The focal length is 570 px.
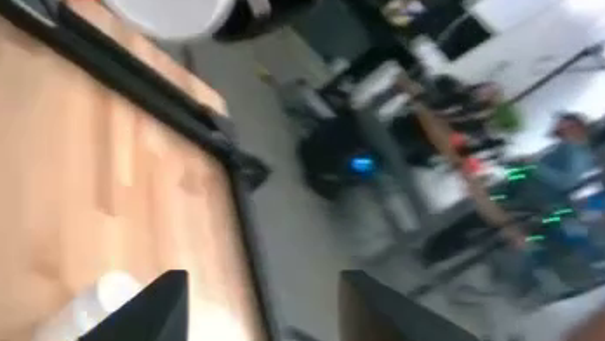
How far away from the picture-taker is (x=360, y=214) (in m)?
3.818

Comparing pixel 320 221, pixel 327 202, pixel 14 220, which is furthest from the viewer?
pixel 327 202

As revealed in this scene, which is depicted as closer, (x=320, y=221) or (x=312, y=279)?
(x=312, y=279)

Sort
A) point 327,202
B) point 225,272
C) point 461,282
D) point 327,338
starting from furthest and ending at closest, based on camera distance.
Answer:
point 461,282 > point 327,202 > point 327,338 > point 225,272

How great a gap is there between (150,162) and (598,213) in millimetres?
3956

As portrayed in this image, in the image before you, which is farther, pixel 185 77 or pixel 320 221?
pixel 320 221

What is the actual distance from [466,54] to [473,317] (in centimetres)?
181.8

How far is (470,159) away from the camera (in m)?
3.562

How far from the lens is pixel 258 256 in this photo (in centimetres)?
64.3

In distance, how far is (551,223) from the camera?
3850 millimetres

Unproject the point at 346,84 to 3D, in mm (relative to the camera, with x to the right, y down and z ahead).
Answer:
(325, -662, 4530)

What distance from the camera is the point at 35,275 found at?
1.236 feet

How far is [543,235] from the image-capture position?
3990 millimetres

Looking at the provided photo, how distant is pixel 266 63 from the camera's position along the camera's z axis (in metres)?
4.424

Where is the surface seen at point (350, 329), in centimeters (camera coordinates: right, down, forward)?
(0.8, 2.8, 9.9)

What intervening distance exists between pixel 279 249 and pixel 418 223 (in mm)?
1021

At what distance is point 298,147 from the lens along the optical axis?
384.8cm

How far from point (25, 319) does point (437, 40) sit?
4.088 metres

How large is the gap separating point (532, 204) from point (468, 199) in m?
0.360

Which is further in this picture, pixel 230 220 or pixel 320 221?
pixel 320 221

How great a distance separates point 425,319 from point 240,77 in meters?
3.831

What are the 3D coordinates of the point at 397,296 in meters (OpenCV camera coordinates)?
(0.015, 0.020, 0.094)

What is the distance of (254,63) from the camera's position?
426.9cm
